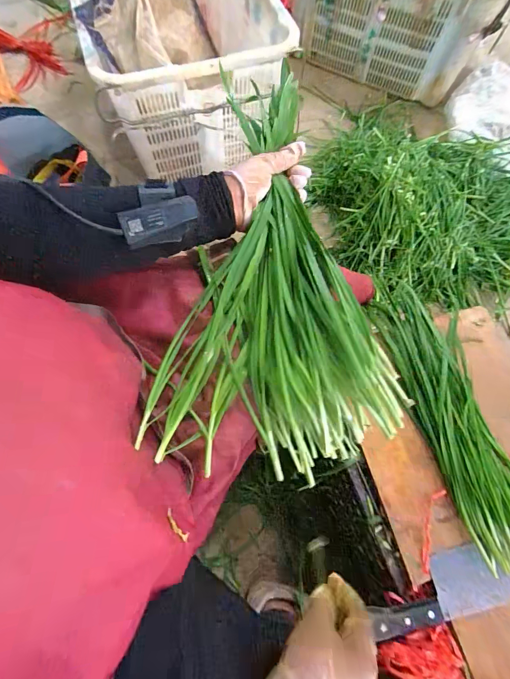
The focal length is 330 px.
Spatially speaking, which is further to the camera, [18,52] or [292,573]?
[18,52]

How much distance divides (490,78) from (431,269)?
86.6cm

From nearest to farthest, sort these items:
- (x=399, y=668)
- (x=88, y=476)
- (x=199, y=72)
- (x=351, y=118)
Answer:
1. (x=88, y=476)
2. (x=399, y=668)
3. (x=199, y=72)
4. (x=351, y=118)

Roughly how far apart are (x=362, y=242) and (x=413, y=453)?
507 mm

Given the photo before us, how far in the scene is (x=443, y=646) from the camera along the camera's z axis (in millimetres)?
446

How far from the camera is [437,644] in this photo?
0.449 metres

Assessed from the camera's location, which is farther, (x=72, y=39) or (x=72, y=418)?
(x=72, y=39)

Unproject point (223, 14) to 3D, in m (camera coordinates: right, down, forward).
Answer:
(-0.096, -0.986, 0.886)

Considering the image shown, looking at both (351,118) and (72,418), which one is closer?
(72,418)

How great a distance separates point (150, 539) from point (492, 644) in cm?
51.9

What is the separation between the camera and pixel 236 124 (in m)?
0.756

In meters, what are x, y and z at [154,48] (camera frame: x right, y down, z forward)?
(-0.213, -0.613, 0.622)

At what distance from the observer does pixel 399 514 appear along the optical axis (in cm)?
48.9

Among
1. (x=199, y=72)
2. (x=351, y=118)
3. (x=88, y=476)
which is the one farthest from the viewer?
(x=351, y=118)

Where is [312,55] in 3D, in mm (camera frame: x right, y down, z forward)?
(199, -995, 1043)

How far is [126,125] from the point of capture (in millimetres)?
676

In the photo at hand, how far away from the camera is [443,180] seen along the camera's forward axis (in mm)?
827

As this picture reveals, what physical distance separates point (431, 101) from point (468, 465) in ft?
3.912

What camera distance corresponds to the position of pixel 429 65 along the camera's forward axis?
0.943 meters

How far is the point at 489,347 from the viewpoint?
22.05 inches

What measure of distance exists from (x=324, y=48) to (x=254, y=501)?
1.376 meters

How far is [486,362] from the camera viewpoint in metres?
0.553

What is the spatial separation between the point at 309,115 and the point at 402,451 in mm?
1056
